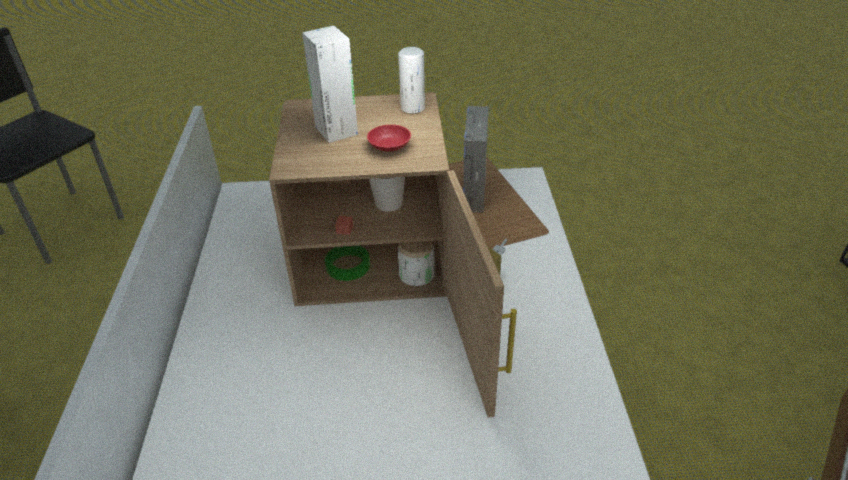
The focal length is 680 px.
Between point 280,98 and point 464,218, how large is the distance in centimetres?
319.7

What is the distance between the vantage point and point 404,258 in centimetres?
149.2

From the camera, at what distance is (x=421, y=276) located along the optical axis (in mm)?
1515

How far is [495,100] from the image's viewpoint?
4071 mm

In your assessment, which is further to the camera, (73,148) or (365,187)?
(73,148)

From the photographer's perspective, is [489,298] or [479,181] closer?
[489,298]

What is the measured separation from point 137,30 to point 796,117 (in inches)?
175.67

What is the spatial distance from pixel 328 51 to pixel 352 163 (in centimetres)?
21.5

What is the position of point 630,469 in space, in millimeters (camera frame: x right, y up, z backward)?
(359, -399, -1183)

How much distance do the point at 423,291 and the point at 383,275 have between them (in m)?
0.108

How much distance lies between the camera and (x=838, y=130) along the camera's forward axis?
3.720 m

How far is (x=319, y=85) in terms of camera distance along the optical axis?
132.5 cm

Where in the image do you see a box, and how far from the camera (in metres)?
(475, 157), 1.655 metres

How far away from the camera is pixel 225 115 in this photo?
400.2 cm

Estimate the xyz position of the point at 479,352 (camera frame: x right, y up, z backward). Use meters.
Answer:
(0.102, -0.207, -1.254)

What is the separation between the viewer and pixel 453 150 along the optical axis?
143.65 inches

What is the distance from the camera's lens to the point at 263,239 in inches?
66.80

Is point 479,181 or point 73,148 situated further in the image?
point 73,148
